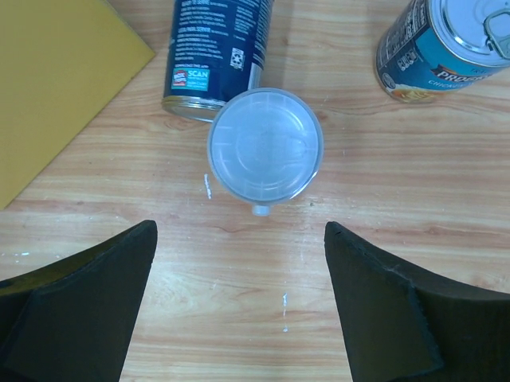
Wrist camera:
> How far does the hand have to reach forward to get level with the blue can at pixel <215, 55>, in centimeters?
14.6 centimeters
> What direction, left or right, puts the gripper in line with the blue can at pixel <215, 55>?
Left
